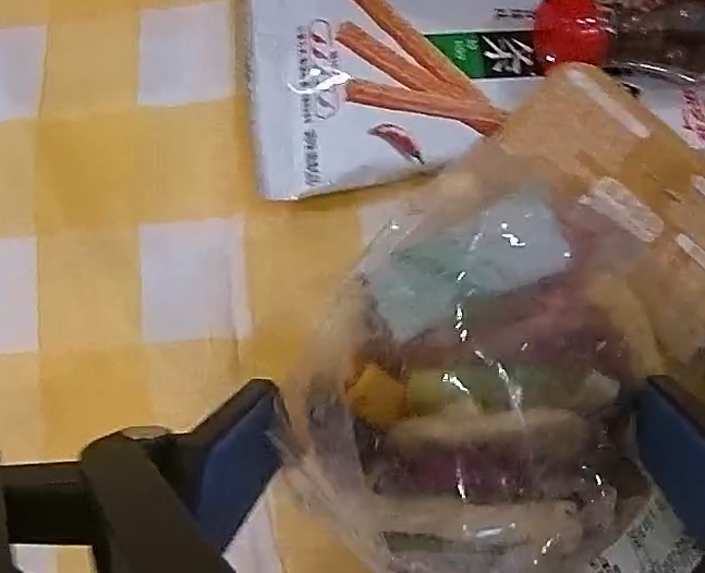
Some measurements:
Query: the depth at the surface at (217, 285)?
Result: 19.5 cm
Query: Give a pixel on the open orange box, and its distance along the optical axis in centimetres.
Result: not in the image
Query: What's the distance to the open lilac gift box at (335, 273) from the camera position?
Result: no open lilac gift box visible
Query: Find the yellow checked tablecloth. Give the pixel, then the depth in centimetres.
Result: (25, 83), 20.7 cm
